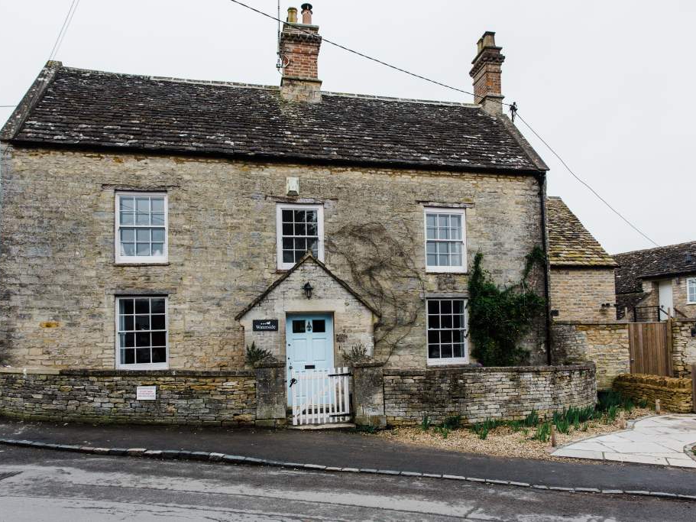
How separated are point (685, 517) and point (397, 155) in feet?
39.0

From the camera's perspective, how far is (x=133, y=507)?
264 inches

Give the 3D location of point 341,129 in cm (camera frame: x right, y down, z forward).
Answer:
(-19, -421, 1717)

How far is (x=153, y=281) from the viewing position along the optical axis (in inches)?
568

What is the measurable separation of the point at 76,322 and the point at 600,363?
14.9 m

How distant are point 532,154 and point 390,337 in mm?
7836

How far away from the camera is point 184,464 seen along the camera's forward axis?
29.4 feet

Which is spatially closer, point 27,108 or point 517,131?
point 27,108

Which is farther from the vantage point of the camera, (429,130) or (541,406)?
(429,130)

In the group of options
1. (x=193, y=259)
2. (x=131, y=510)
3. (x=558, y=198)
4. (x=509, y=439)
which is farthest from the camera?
(x=558, y=198)

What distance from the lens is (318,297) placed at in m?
13.2

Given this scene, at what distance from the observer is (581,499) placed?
7528 mm

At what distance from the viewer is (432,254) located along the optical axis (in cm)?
1633

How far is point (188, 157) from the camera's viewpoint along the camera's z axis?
588 inches

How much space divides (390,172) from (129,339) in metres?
8.69

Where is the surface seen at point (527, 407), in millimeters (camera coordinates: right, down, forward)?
(4201, 3429, 12429)

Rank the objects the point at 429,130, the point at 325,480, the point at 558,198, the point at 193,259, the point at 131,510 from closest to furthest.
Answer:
the point at 131,510, the point at 325,480, the point at 193,259, the point at 429,130, the point at 558,198

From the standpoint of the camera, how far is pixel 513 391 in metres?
12.4

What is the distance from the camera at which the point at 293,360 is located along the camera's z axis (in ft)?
45.3

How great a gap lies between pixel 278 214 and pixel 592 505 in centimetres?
1073

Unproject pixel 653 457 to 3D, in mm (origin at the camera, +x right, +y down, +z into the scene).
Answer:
(5623, 3611, 9720)

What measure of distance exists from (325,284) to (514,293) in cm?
649

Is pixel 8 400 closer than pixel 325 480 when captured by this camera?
No
